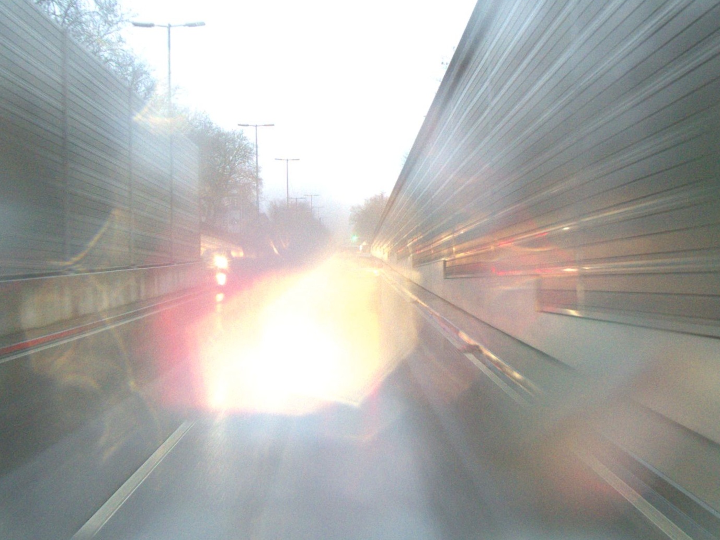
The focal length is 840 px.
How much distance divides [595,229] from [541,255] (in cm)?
268

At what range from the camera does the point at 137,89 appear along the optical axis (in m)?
21.9

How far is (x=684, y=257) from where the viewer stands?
270 inches

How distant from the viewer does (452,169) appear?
74.0 feet

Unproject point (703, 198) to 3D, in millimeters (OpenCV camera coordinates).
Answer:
(2678, -528, 6585)

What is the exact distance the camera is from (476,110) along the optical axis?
17.9 m

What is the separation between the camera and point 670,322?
7.35 meters

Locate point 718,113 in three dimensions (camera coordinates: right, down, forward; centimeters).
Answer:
(265, -110, 623)

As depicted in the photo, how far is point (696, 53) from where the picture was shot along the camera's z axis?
6.59 metres

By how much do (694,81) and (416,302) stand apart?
18.5m

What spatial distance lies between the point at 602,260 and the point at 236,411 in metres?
4.25

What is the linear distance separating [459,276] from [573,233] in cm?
1109

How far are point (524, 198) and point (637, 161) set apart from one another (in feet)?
17.2

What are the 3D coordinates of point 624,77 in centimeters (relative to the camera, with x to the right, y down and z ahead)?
(260, -181, 827)

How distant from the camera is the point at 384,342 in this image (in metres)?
24.6

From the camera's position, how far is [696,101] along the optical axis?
6589 millimetres

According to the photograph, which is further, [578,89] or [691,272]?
[578,89]

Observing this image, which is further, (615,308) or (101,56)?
(101,56)

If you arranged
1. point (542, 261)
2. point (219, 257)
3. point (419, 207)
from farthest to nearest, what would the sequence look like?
1. point (219, 257)
2. point (419, 207)
3. point (542, 261)

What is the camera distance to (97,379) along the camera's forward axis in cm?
1015

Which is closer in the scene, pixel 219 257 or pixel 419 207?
pixel 419 207

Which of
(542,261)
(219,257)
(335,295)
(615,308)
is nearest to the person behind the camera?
(615,308)

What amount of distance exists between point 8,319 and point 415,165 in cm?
2373
